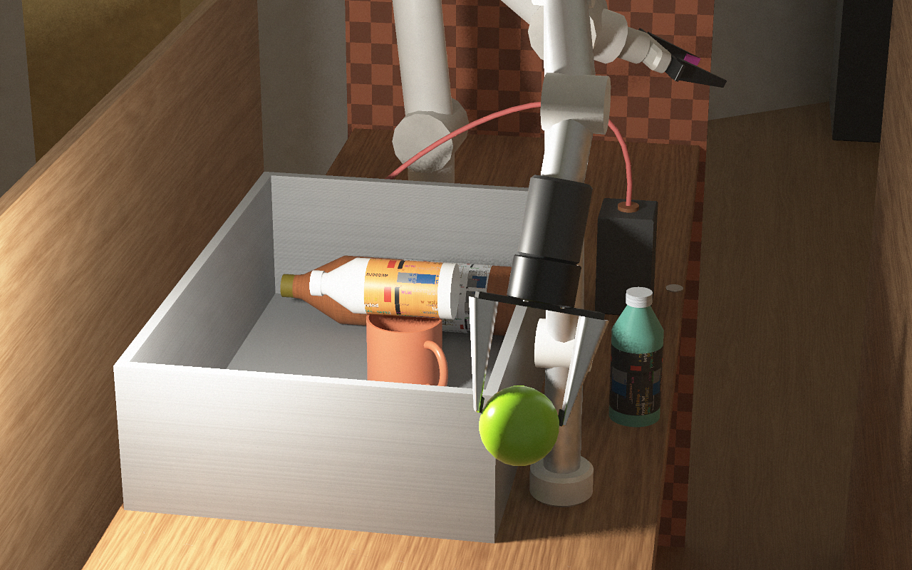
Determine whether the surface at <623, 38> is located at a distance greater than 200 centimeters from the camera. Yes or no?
Yes.

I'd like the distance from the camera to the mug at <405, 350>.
Roughly 229 centimeters.

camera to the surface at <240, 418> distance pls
Roughly 204 centimeters.

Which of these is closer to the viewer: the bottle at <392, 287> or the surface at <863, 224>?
The bottle at <392, 287>.

